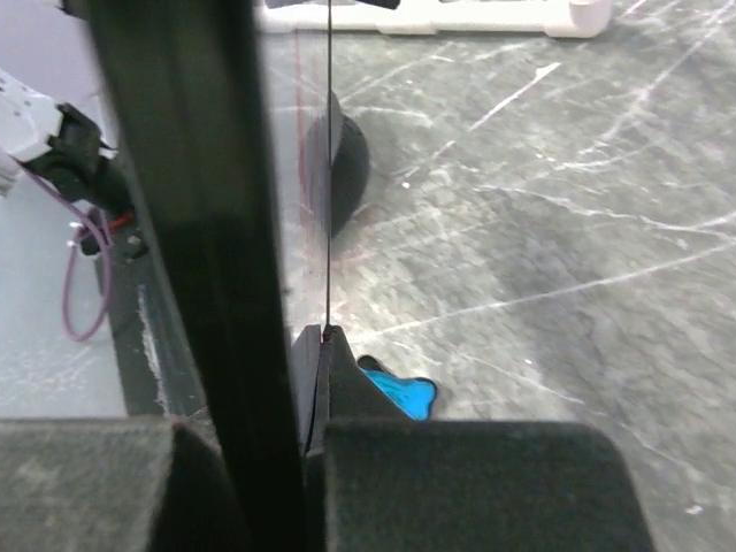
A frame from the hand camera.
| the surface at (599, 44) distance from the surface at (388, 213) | 24.1 cm |
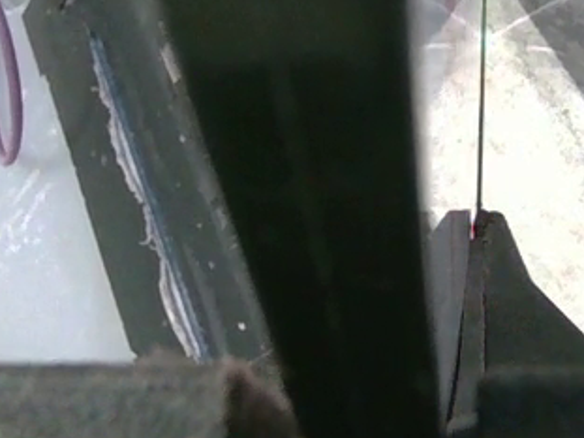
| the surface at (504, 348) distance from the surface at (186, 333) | 39.1 cm |
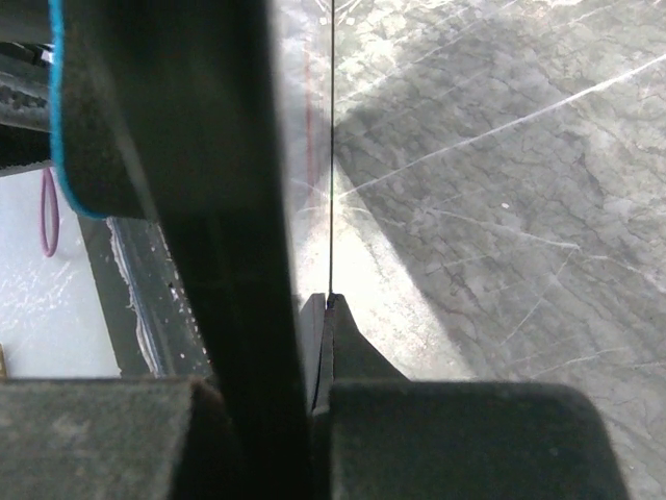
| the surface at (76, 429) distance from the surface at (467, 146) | 28.7 cm |
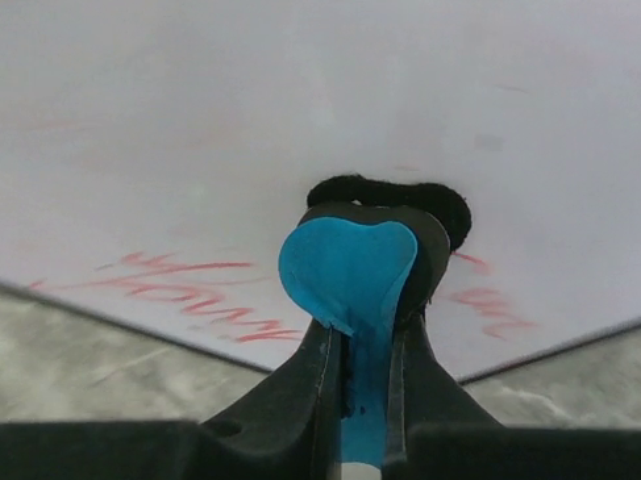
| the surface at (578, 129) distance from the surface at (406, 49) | 3.9 cm |
